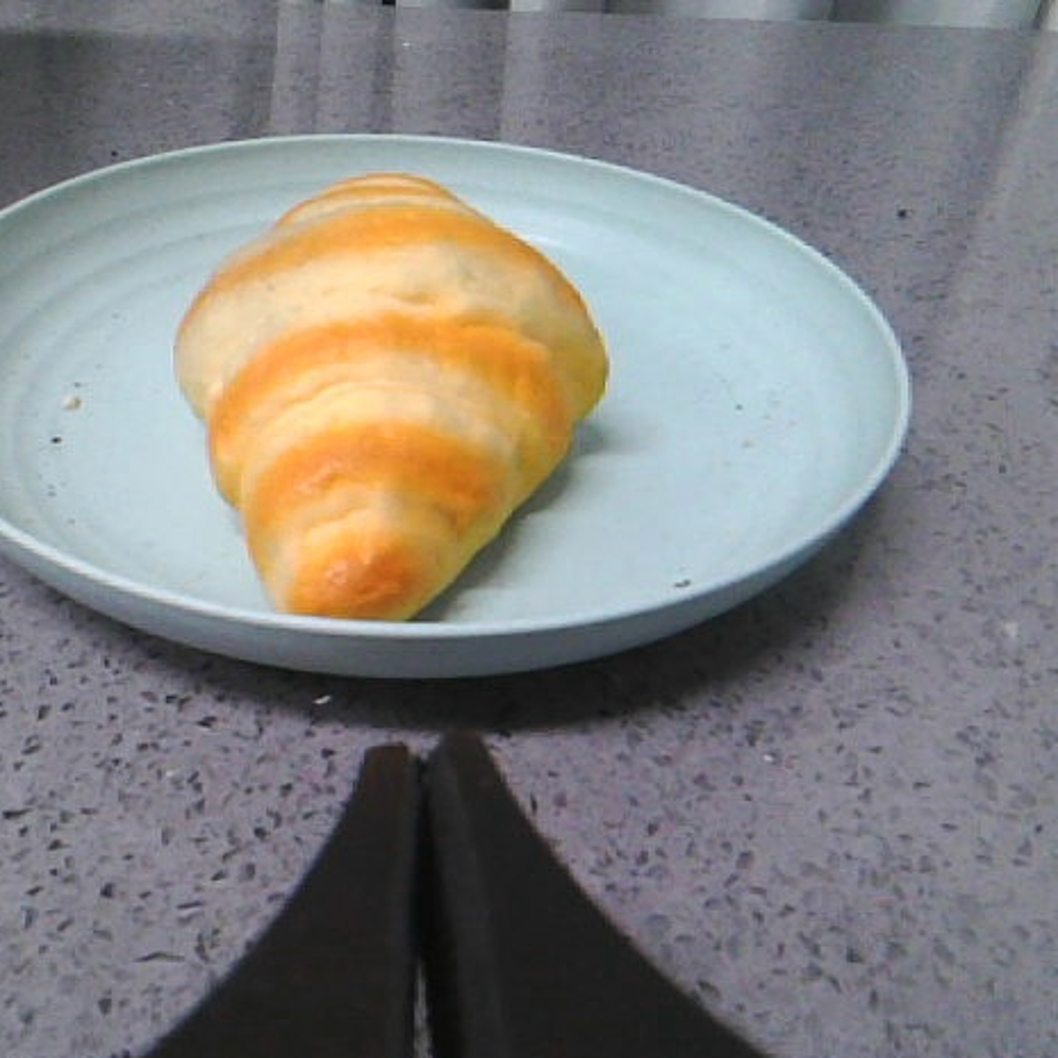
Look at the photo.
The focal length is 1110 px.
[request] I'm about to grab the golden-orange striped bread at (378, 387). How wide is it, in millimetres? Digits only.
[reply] 77
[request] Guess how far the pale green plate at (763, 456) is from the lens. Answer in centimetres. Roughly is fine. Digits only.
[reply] 24
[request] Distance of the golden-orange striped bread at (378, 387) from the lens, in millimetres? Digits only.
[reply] 194
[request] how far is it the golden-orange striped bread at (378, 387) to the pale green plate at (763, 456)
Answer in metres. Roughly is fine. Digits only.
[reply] 0.09
